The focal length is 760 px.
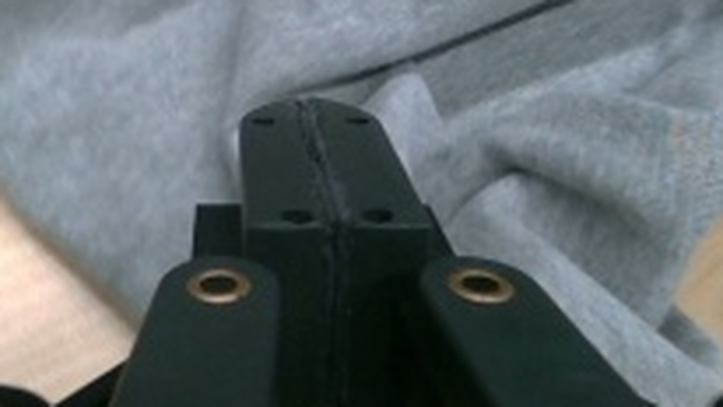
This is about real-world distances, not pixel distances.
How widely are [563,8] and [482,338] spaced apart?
160 mm

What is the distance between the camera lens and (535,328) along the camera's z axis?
0.237ft

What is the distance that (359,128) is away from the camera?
0.123 metres

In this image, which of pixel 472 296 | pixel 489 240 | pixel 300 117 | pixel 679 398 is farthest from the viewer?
pixel 489 240

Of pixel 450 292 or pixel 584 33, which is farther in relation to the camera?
pixel 584 33

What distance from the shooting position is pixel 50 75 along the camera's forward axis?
7.15 inches

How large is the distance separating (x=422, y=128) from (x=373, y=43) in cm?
2.4

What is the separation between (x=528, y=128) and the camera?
0.617 ft

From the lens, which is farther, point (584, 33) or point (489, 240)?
point (584, 33)

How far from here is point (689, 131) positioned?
17.5cm

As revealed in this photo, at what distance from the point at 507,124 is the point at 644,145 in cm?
3.1

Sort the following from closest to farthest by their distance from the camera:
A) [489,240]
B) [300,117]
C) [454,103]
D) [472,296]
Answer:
[472,296] → [300,117] → [489,240] → [454,103]

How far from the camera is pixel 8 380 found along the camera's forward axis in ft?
0.523

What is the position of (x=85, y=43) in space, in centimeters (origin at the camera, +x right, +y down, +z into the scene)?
(-7.1, -4.1, 18.7)

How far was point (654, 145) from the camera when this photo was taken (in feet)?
0.577

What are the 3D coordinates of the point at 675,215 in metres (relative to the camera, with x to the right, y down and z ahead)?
(0.064, 0.002, 0.171)

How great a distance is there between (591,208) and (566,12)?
2.36 inches

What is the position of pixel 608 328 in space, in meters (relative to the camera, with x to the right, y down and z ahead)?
(0.048, 0.024, 0.166)

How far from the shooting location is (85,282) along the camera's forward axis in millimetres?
172

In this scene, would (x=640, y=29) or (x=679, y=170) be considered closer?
(x=679, y=170)

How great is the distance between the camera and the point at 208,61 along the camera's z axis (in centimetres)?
19.0

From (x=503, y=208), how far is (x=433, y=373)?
11.1cm

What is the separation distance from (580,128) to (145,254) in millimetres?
104
